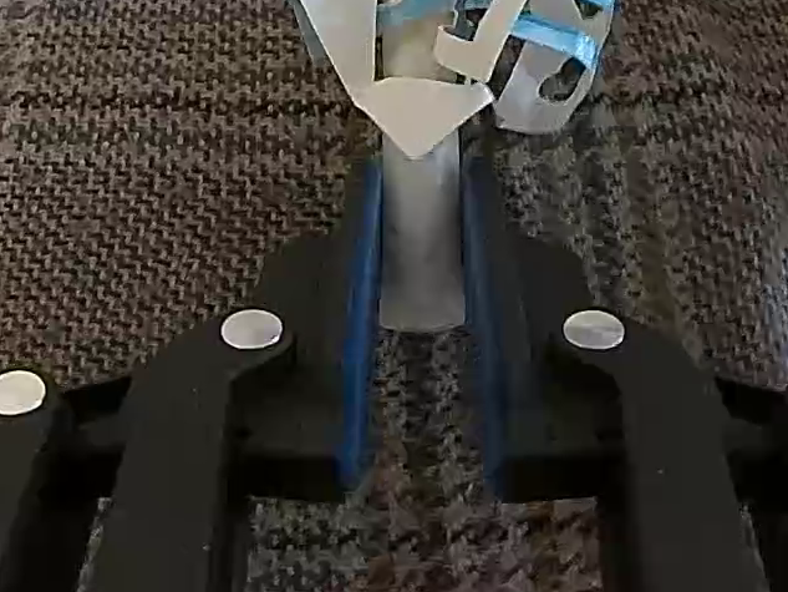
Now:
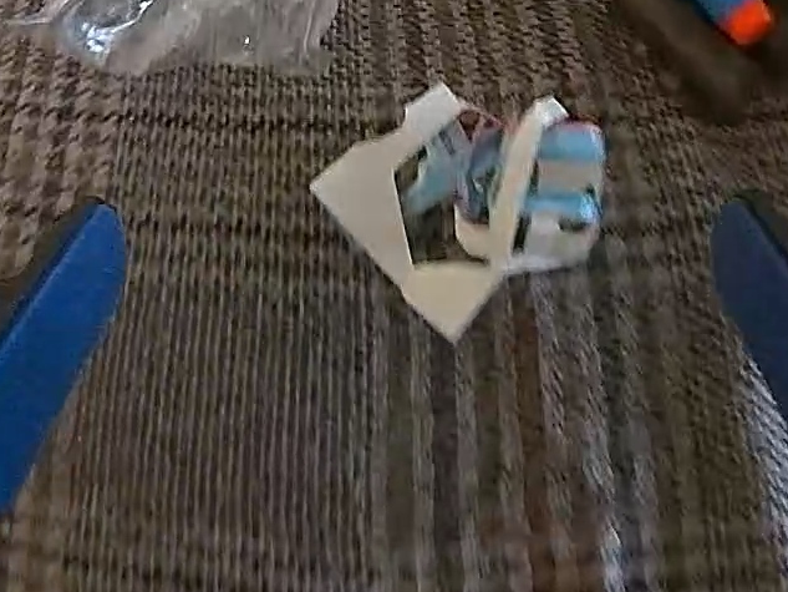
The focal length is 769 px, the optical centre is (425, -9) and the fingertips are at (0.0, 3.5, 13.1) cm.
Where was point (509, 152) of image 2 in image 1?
out of view
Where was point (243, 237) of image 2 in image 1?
[181, 111]
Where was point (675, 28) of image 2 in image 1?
out of view
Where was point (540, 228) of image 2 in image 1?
[526, 82]
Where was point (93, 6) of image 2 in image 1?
out of view
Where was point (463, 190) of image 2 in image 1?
[452, 15]
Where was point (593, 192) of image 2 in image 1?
[594, 34]
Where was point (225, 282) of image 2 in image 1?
[161, 161]
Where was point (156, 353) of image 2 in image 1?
[82, 246]
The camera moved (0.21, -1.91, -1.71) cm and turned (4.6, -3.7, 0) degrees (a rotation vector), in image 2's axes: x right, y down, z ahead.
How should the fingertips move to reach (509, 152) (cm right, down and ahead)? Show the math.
Same point in image 1: out of view, so can't triangulate
Depth by eye ≈ 13.8 cm
Right of the camera = (x − centre x) × depth ÷ focal length = (509 − 425) × 13.8 ÷ 769 = 1.5 cm
Down from the camera = (y − centre y) × depth ÷ focal length = (152 − (-9)) × 13.8 ÷ 769 = 2.9 cm
From the fingertips = (right, down, depth) − fingertips = (1.5, 2.9, 13.8) − (0.0, 3.5, 13.1) = (1.5, -0.6, 0.7) cm
Between the fingers? maybe
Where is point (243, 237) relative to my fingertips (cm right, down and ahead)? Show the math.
Same point in image 1: (181, 111)
Lens distortion: too large to triangulate
Depth by eye ≈ 15.3 cm
Right of the camera ≈ -3.8 cm
Down from the camera ≈ 5.2 cm
From the fingertips = (right, down, depth) − fingertips = (-3.8, 5.2, 15.3) − (0.0, 3.5, 13.1) = (-3.8, 1.7, 2.2) cm
Between the fingers? no
